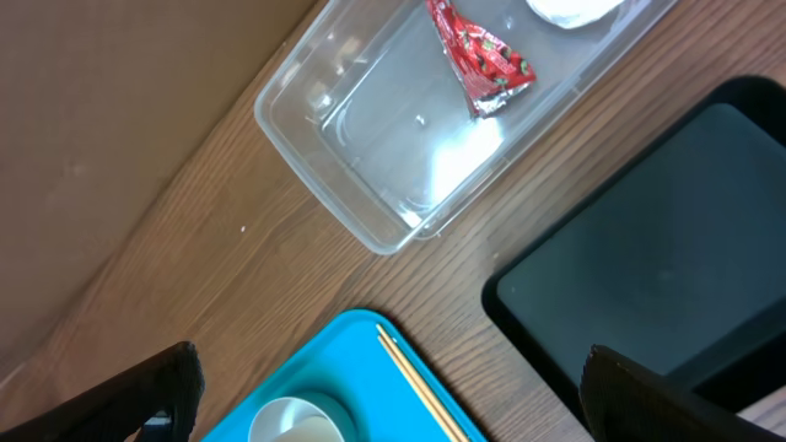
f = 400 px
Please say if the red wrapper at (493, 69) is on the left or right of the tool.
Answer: Right
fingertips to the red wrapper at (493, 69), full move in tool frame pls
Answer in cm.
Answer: 9.2 cm right; 4.5 cm up; 31.4 cm forward
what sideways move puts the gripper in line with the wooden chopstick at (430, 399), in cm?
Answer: 4.0 cm right
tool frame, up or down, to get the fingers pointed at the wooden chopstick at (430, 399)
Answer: Down
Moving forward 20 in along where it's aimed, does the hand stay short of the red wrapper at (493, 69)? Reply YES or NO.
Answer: NO
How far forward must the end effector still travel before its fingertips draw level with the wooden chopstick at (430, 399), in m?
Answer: 0.219 m
